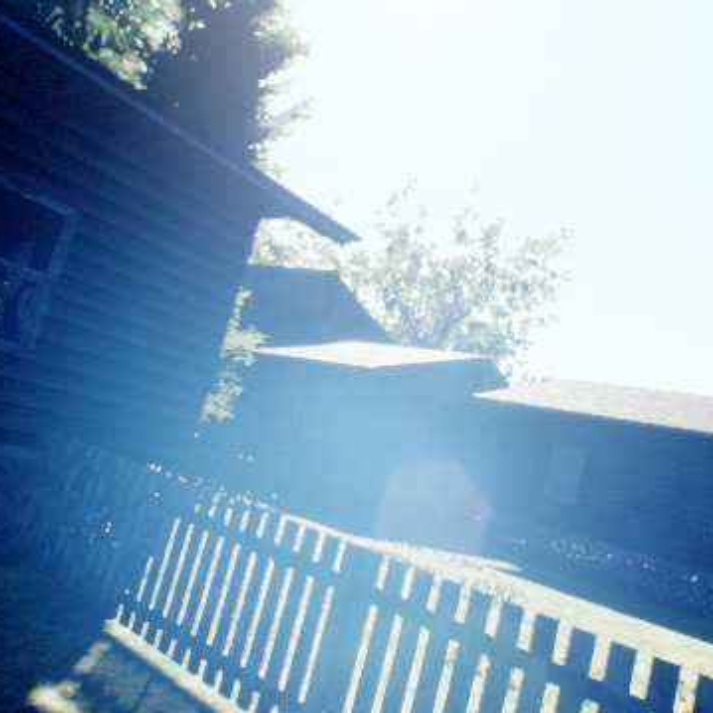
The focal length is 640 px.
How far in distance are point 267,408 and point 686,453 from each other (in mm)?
14746

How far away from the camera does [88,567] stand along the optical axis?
19.1 feet

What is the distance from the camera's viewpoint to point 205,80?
17.4 meters

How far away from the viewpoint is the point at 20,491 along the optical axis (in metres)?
7.00

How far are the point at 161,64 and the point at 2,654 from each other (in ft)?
53.3

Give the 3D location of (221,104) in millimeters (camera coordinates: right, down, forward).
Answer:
(-3517, -6793, 18084)

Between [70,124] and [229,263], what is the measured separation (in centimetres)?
226

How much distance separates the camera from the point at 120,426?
7.59m

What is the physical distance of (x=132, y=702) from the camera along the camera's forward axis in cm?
411

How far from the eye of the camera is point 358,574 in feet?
12.9

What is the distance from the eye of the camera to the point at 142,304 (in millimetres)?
7656

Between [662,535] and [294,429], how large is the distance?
12697mm

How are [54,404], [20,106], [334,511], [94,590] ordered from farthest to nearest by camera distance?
1. [334,511]
2. [54,404]
3. [20,106]
4. [94,590]

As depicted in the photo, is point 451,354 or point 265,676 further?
point 451,354

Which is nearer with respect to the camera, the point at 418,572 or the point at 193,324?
the point at 418,572

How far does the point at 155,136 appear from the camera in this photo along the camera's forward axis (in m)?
6.98

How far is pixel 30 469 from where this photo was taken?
23.2ft

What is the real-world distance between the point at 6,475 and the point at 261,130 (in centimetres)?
1388

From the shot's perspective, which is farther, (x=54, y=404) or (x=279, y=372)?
(x=279, y=372)

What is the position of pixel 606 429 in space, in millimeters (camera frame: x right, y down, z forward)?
(7453, 2192, 17952)

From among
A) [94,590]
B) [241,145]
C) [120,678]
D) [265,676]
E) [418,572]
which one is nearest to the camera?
[418,572]

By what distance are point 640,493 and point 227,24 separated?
17.1 metres

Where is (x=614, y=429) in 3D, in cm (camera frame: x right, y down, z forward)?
(763, 218, 1779)
